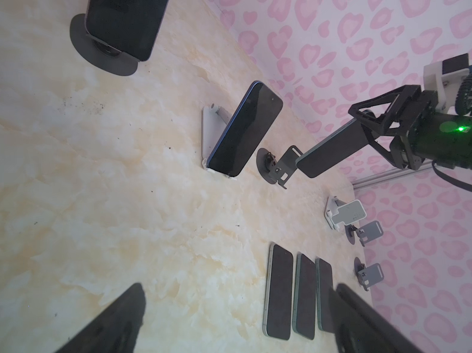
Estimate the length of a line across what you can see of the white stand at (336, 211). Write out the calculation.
Real span ~ 10.8 cm
Edge pixels: (325, 217), (359, 201)
Span in pixels = sqrt((359 - 325)**2 + (217 - 201)**2) = 38 px
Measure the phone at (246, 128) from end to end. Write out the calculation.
Real span ~ 14.6 cm
Edge pixels: (221, 172), (270, 89)
Span in pixels = sqrt((270 - 221)**2 + (172 - 89)**2) = 96 px
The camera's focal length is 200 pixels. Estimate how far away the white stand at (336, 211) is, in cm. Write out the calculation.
Depth = focal length * real span / span in pixels = 200 * 10.8 / 38 = 56.8 cm
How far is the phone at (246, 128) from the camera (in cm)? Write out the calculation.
Depth = focal length * real span / span in pixels = 200 * 14.6 / 96 = 30.4 cm
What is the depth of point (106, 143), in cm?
24.9
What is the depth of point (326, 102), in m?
0.702
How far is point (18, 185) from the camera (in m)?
0.185
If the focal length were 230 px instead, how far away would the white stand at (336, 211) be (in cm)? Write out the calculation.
Depth = focal length * real span / span in pixels = 230 * 10.8 / 38 = 65.4 cm
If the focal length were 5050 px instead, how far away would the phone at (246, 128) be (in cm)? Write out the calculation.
Depth = focal length * real span / span in pixels = 5050 * 14.6 / 96 = 768.0 cm
